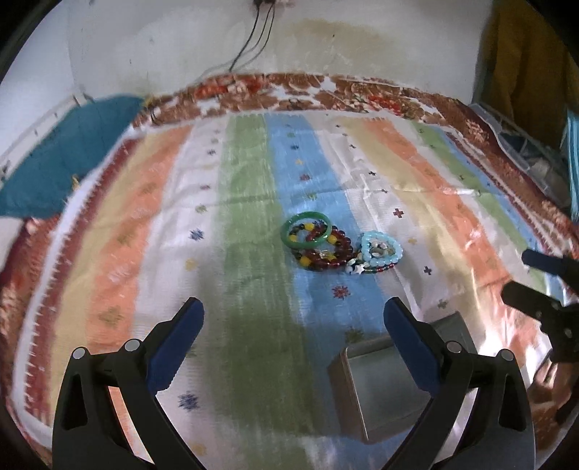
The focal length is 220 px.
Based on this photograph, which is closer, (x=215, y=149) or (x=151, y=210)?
(x=151, y=210)

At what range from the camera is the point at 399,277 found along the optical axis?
0.924 ft

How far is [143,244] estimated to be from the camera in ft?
0.956

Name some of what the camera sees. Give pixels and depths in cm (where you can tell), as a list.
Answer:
- open grey metal tin (384,380): 19.5 cm
- dark red bead bracelet (328,252)
- pale blue bead bracelet (381,250)
- green bangle (306,230)

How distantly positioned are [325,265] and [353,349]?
0.428ft

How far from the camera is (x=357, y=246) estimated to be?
31.5 centimetres

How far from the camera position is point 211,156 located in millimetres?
442

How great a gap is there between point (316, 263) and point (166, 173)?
36.4 centimetres

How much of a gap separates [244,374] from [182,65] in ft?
3.357

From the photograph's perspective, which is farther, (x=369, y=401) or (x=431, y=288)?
(x=431, y=288)

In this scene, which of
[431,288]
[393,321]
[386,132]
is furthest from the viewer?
[386,132]

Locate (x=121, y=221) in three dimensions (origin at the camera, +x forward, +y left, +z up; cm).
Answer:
(32.0, 31.6, 3.3)

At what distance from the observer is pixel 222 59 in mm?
641

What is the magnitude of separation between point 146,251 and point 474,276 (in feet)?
1.745

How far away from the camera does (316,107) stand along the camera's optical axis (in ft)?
2.143

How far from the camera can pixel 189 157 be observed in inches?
17.41

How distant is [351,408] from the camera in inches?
5.22

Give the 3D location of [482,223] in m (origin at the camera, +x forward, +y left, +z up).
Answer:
(0.363, -0.422, 0.033)
